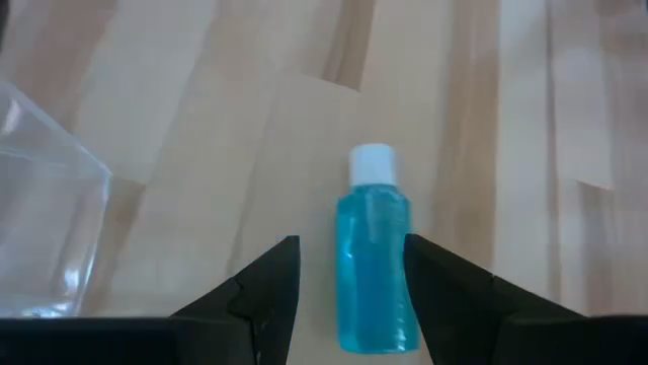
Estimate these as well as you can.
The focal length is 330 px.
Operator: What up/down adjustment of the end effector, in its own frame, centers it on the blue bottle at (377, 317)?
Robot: 1.5 in down
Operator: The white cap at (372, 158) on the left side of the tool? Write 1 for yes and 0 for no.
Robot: 0
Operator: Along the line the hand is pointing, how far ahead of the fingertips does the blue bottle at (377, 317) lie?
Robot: 0.3 in
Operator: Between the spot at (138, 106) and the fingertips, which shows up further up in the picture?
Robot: the spot at (138, 106)
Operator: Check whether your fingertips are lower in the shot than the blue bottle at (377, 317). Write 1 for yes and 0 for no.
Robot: 0
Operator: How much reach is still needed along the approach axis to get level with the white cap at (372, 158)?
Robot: 2.0 in
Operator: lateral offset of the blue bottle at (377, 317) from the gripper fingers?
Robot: 0.4 in to the right
